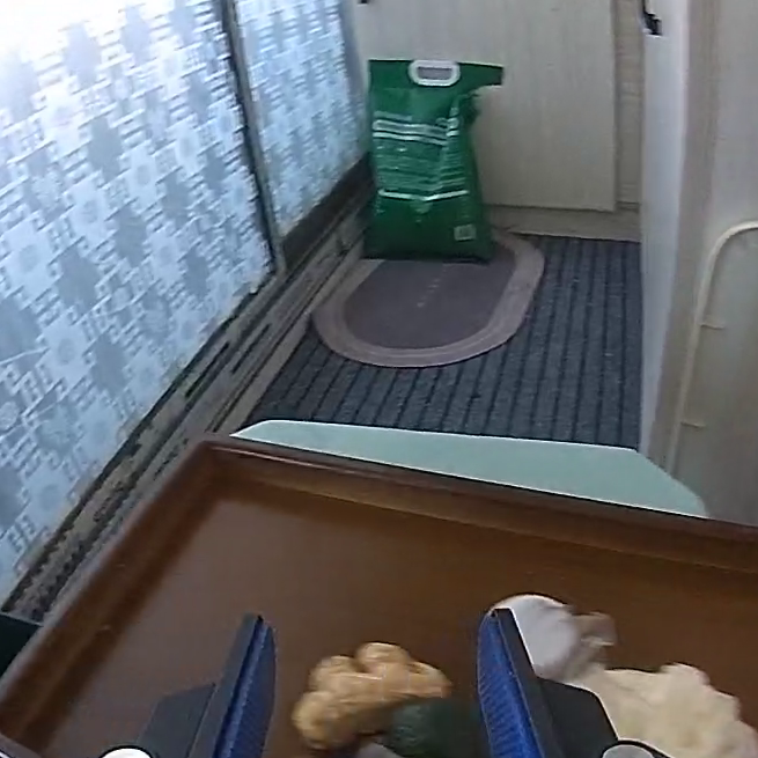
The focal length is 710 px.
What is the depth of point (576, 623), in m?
0.237
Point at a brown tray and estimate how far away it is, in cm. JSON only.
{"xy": [335, 550], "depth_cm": 28.6}
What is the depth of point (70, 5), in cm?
61.2
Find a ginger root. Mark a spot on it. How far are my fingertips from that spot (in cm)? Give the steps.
Where the fingertips would meet: at (380, 641), depth ≈ 12.9 cm
Ginger root: at (348, 701), depth ≈ 20.6 cm
Ahead = object depth - fingertip depth = 20.6 - 12.9 = 7.7 cm
Right of the fingertips ≈ -0.9 cm
Down from the fingertips ≈ 4.1 cm
Straight-line distance = √(ahead² + right² + down²) = √(7.7² + (-0.9)² + 4.1²) = 8.8 cm
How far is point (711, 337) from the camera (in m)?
0.567
